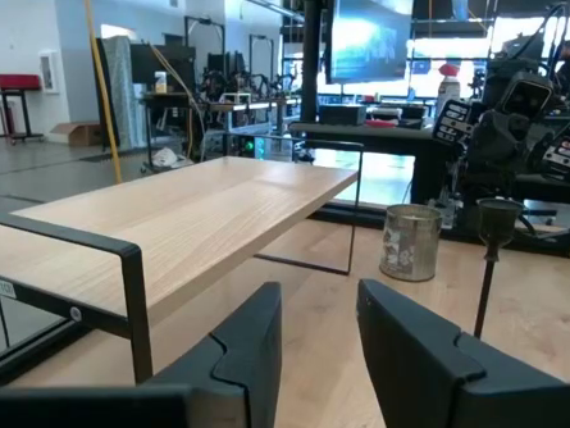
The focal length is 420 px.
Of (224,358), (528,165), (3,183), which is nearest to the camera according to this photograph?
(224,358)

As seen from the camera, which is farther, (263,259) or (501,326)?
(263,259)

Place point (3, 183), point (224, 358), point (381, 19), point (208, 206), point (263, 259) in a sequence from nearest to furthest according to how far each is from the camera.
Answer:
point (224, 358) < point (208, 206) < point (263, 259) < point (381, 19) < point (3, 183)

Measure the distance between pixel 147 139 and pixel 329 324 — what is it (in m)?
4.528

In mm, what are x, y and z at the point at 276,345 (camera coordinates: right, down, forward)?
(-2, 26, 83)

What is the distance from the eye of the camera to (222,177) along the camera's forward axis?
1.533 feet

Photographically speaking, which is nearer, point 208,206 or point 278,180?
point 208,206

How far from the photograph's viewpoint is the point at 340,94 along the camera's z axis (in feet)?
3.841

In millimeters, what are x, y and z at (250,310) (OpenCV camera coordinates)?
(-7, 20, 85)

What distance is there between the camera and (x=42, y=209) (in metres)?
0.331

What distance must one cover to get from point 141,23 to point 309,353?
511.0 cm

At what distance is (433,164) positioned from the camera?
1054 millimetres

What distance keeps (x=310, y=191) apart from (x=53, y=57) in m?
5.670

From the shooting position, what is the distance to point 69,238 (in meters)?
0.185

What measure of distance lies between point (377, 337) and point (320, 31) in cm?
111.7

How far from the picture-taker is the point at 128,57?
4.187 m

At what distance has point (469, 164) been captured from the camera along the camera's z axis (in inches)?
26.89

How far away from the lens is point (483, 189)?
0.701 m

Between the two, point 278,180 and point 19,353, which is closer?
point 19,353

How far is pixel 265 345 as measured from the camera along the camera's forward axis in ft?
0.235

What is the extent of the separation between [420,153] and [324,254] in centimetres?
54.1

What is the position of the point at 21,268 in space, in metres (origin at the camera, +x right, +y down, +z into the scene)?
(-0.148, 0.031, 0.228)

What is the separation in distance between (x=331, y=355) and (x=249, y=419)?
36.3 cm
